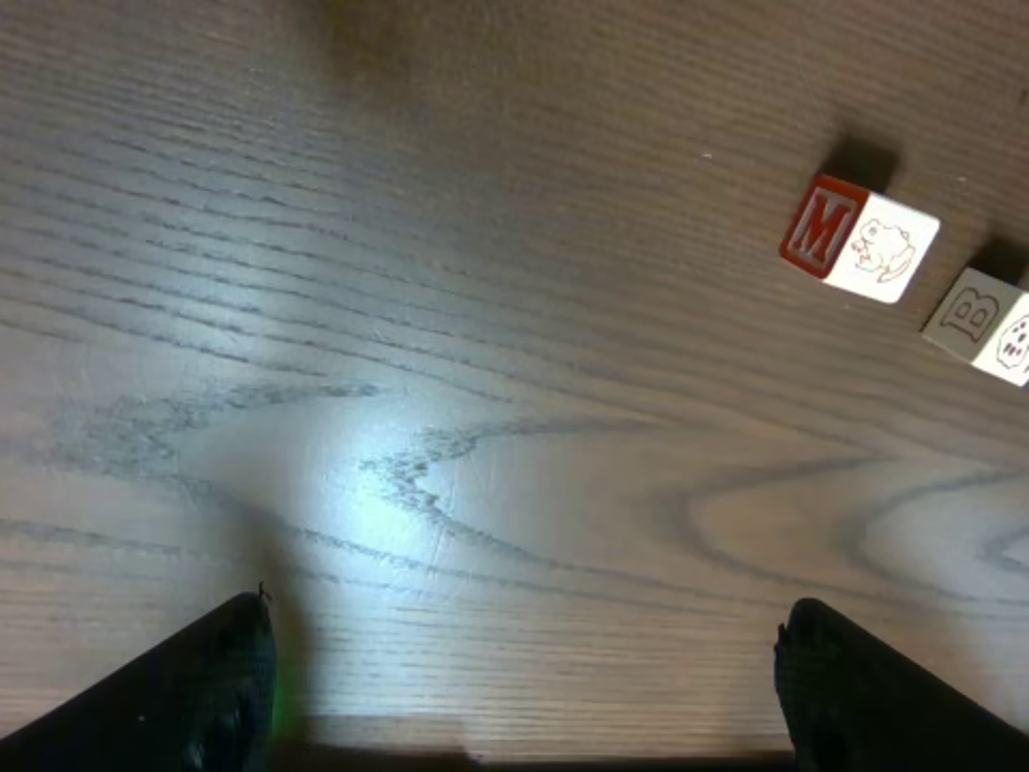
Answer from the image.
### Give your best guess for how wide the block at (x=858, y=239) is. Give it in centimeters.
It measures about 3.0 centimetres.

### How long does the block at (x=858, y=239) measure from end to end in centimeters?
It's 4.1 centimetres long.

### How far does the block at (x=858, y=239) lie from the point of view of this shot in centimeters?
I'd estimate 21.3 centimetres.

